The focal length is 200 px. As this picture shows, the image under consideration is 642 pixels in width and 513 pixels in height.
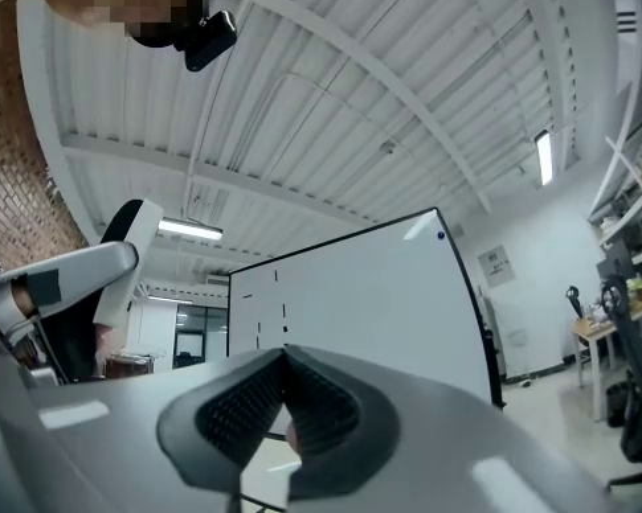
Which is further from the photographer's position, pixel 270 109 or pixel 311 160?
pixel 311 160

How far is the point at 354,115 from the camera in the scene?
5.142ft

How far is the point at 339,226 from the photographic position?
317.0 cm

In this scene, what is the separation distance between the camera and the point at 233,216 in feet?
8.305

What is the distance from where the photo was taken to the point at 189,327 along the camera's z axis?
146.48 inches

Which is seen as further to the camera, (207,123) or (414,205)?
(414,205)

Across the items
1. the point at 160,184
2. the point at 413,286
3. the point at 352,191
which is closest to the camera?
the point at 413,286

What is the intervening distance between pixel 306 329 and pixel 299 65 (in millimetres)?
1736

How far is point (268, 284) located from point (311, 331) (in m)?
0.353

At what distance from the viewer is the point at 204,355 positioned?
3.714 metres

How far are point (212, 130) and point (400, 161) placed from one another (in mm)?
2025

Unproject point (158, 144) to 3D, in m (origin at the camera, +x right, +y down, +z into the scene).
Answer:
(-1.487, -1.063, 1.320)

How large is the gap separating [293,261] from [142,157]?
172.2 centimetres

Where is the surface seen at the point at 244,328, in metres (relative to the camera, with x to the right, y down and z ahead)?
(-0.408, 0.400, 1.000)

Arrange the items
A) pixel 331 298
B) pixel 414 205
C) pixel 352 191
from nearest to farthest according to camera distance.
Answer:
1. pixel 331 298
2. pixel 352 191
3. pixel 414 205

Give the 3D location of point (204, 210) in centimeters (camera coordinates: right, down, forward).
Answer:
(-152.5, -60.7, 229.9)

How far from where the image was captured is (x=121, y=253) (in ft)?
0.301

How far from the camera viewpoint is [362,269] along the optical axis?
89.1 cm

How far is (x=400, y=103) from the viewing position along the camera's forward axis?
4.943ft

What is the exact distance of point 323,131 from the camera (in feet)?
5.465

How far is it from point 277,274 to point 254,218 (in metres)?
1.876

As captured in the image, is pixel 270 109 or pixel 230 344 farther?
pixel 270 109

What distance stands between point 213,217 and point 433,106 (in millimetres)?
2892
